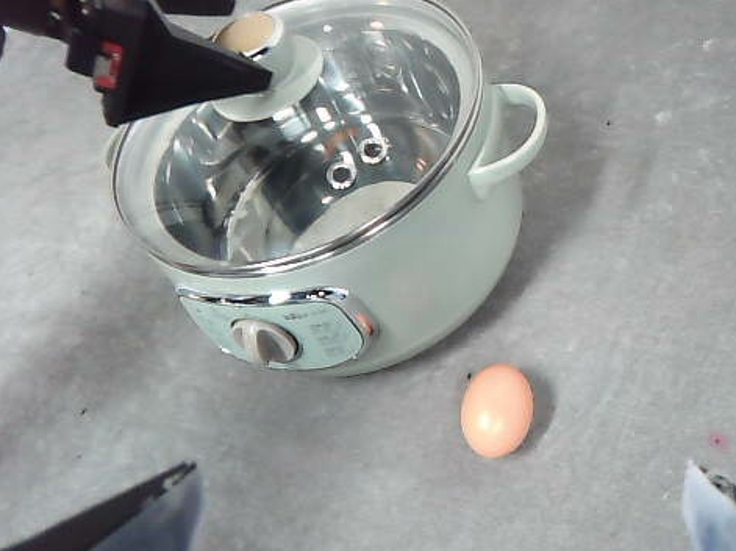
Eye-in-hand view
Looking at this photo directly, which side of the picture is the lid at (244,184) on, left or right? Left.
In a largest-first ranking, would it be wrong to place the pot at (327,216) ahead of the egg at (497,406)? No.
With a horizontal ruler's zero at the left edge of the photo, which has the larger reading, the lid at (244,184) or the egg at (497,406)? The egg.
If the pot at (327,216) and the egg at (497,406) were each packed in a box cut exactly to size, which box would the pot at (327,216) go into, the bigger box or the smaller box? The bigger box.
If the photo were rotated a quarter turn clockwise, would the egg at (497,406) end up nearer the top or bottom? Bottom.
